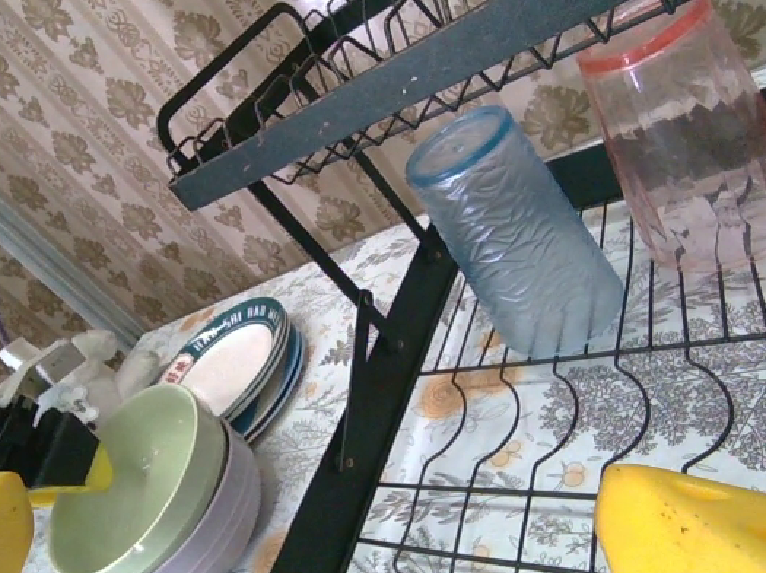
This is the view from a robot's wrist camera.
<question>If the gripper wants to steer clear of the bluish cup @ (517, 235), which way should it move laterally?</question>
<answer>Left</answer>
<question>Looking at this image, would you say the pink cup @ (679, 136) sits more than 100 mm from the gripper's fingertips in a direct line?</question>
<answer>Yes</answer>
<question>Image-space vertical direction needed to move the pink cup @ (679, 136) onto the bluish cup @ (517, 235): up or down?</question>
<answer>Down</answer>
